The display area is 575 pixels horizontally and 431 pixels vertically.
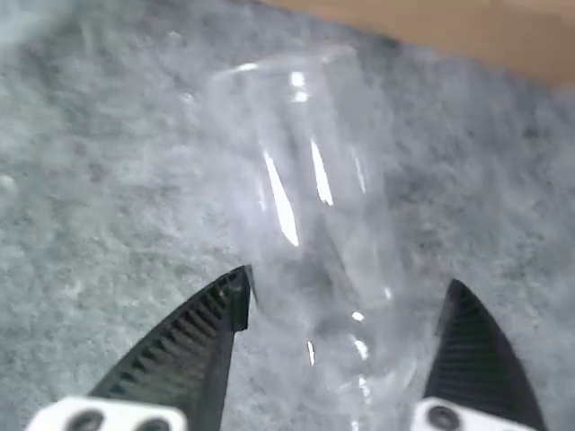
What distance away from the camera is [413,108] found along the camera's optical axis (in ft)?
0.412

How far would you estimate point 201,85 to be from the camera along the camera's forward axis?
0.134 meters

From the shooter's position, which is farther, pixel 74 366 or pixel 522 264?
pixel 74 366

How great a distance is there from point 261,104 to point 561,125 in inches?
3.54

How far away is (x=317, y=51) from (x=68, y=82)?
0.086 m

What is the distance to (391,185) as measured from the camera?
5.14 inches

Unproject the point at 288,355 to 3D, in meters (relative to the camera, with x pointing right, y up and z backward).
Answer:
(-0.002, -0.047, -0.138)

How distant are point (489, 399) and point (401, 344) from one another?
0.163 feet

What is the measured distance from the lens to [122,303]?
5.93 inches

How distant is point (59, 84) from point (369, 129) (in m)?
0.107

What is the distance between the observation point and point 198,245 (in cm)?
14.3

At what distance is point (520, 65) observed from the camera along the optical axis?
11.8 cm

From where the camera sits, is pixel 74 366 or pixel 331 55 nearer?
pixel 331 55

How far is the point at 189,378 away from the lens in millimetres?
87

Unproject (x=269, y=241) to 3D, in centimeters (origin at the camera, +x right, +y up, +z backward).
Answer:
(-0.9, -0.8, -12.8)

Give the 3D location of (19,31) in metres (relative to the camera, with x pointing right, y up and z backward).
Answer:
(-0.095, 0.063, -0.138)

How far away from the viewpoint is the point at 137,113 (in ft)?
0.455

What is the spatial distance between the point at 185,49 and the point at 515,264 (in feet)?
0.415

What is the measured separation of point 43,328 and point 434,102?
0.537 ft

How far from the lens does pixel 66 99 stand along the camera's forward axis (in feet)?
0.463
